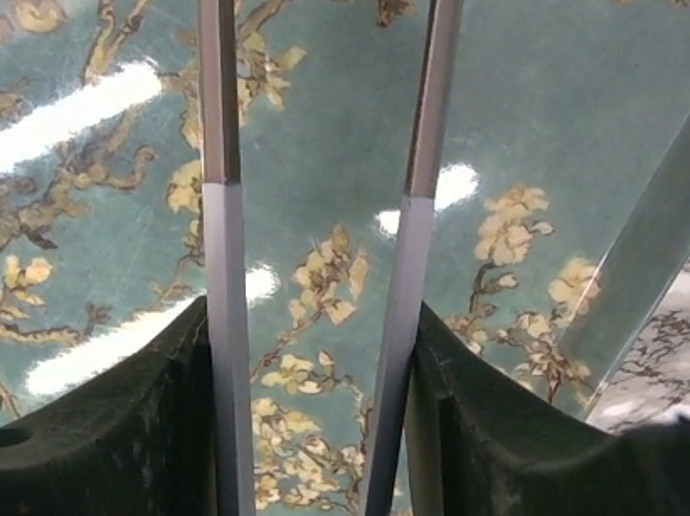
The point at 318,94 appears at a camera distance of 17.1 centimetres.
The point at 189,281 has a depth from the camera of 19.4 centimetres.
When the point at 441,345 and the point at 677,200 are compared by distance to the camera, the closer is the point at 441,345.
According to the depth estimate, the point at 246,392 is 13.3 centimetres from the camera.
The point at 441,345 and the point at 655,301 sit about 10.4 centimetres from each other.
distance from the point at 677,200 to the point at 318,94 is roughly 10.4 centimetres
